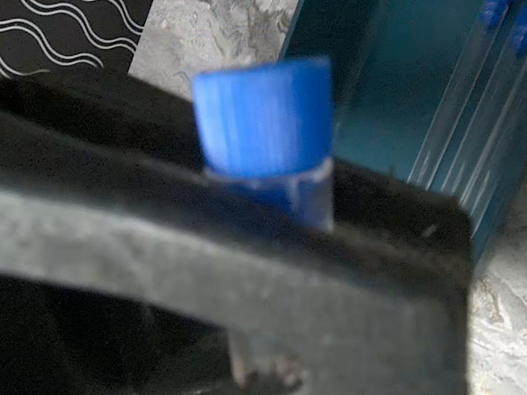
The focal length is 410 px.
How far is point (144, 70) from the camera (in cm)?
51.2
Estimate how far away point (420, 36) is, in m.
0.280
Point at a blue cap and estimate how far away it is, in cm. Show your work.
Location: (263, 108)
Edge pixels: (198, 130), (332, 111)
Size in pixels = sqrt((332 - 198)^2 + (130 - 111)^2) = 135 px
True size: about 1.8 cm
Depth = focal length * true size / size in pixels = 410 * 1.8 / 135 = 5.5 cm
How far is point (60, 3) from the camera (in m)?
0.511
